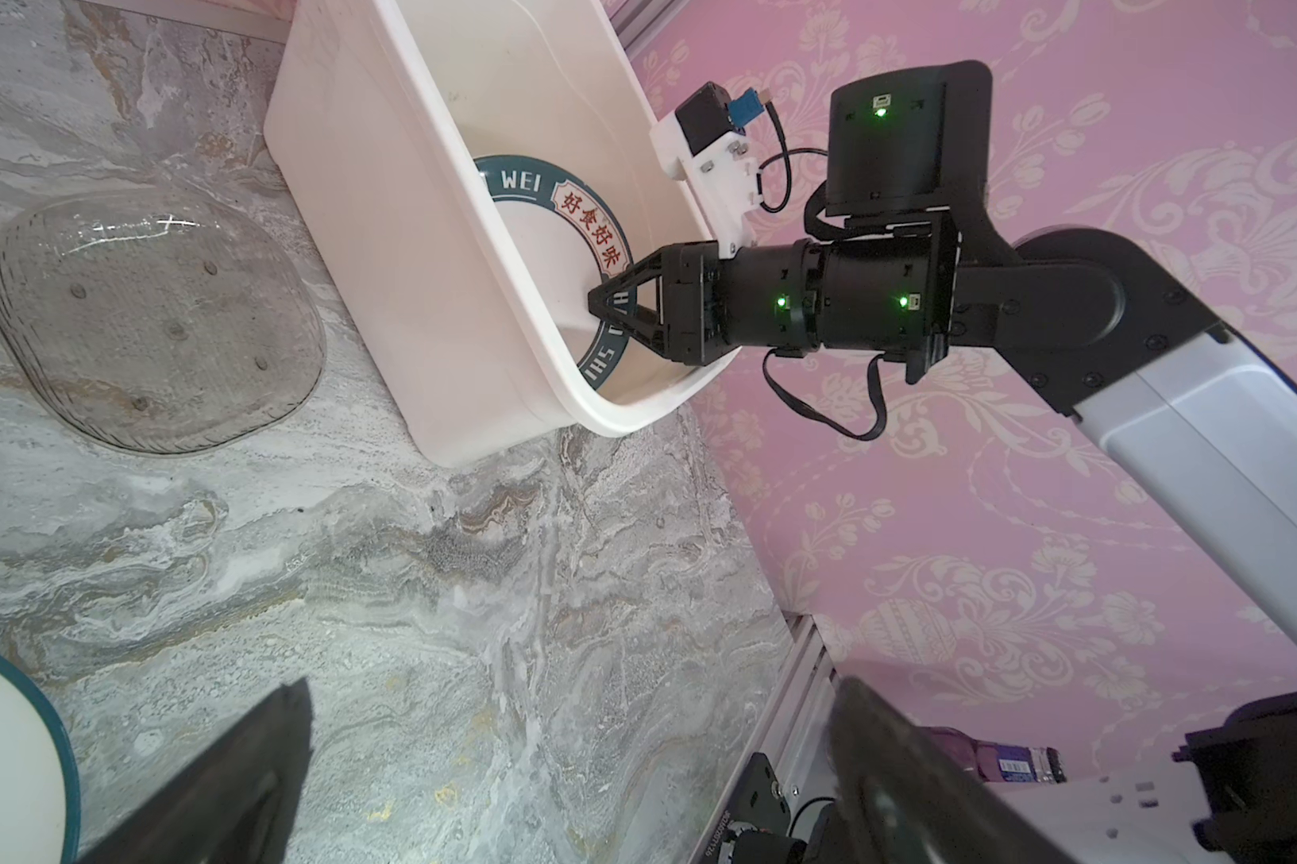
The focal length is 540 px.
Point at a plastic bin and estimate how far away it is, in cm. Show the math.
Pixel: (452, 47)
Opposite edges: (323, 257), (645, 101)
Apparent size = √((645 − 323)² + (257 − 101)²) = 358 px
True size ≈ 26.5 cm
Depth = focal length × true size / apparent size = 540 × 26.5 / 358 = 40.0 cm
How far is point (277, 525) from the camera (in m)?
0.314
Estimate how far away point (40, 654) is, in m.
0.236
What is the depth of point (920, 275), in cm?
25.9
